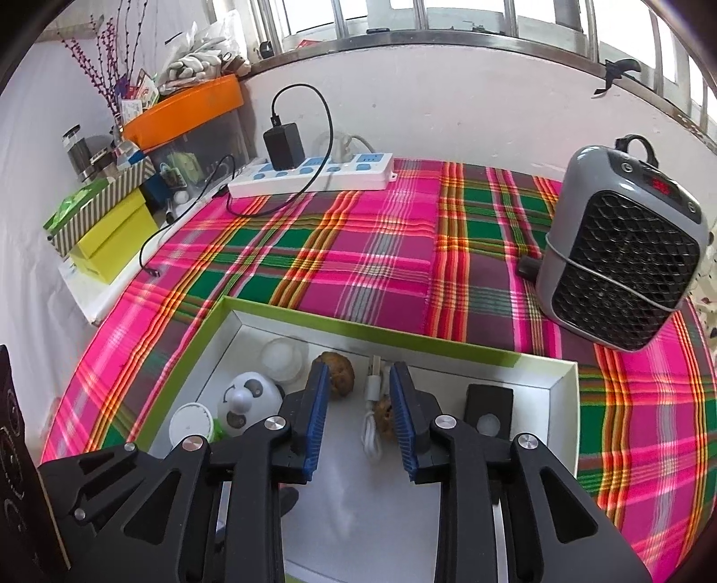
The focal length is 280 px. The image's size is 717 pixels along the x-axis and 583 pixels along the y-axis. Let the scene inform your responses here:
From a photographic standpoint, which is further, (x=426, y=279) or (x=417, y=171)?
(x=417, y=171)

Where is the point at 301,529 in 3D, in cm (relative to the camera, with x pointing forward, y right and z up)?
(11.1, -3.1, -12.6)

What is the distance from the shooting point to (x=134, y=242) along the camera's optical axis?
13.79 inches

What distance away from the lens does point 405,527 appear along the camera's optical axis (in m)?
0.107

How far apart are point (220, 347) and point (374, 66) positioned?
45.6 centimetres

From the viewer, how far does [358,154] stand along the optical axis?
383mm

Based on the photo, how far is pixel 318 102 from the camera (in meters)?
0.408

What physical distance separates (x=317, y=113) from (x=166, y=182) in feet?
1.156

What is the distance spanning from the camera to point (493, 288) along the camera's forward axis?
201 mm

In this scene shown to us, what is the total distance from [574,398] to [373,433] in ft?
0.372

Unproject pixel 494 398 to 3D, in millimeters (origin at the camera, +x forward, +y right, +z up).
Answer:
(125, 72, -51)

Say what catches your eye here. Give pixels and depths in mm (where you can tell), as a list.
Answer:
- walnut (340, 372): 151 mm
- white power strip (343, 179): 328 mm
- grey fan heater (623, 260)
- orange tray (183, 110): 310 mm
- white cable (371, 421)

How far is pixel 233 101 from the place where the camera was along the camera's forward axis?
390 mm

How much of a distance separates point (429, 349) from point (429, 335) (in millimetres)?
37

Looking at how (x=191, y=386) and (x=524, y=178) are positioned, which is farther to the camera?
(x=524, y=178)

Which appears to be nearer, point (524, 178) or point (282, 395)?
point (282, 395)

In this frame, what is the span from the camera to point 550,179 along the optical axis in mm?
317

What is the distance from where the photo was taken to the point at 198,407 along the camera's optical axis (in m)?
0.135
